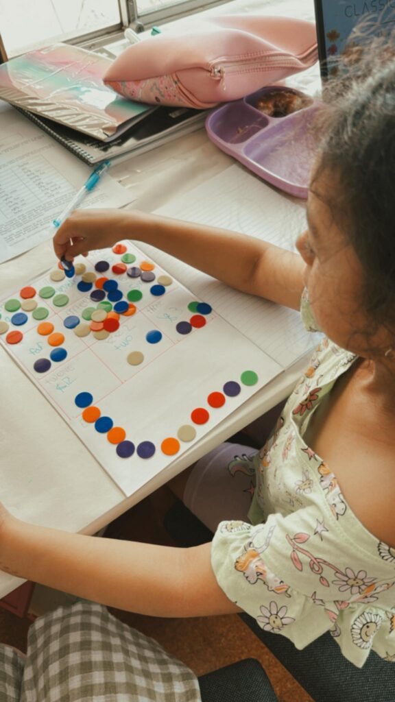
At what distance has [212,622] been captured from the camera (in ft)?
3.68

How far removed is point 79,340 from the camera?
67 cm

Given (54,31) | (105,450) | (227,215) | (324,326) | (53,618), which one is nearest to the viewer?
(324,326)

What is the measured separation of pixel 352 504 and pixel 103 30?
1.14 metres

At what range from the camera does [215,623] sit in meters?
1.12

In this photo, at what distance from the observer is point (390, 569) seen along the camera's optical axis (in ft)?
1.61

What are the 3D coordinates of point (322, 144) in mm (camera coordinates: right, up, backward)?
(93, 153, -429)

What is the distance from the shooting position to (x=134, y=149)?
0.90 metres

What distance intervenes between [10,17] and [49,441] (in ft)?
3.32

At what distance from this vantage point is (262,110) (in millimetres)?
945

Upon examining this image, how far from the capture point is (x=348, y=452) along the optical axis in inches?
21.5

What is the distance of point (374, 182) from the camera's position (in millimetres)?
376

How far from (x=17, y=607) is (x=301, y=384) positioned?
0.63 metres

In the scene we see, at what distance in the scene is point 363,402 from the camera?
22.6 inches

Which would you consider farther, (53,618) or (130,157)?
(130,157)

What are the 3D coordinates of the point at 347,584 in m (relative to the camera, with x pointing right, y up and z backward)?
(0.13, -0.21, -0.51)

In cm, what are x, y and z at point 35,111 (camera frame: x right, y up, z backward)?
(-26, 38, -92)

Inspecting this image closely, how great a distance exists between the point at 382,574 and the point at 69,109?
795mm

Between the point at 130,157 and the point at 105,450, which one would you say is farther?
the point at 130,157

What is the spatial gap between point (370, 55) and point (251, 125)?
437 mm

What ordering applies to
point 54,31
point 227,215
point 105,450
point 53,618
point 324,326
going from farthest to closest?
point 54,31 → point 227,215 → point 53,618 → point 105,450 → point 324,326

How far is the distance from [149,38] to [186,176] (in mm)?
242

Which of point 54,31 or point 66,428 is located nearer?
point 66,428
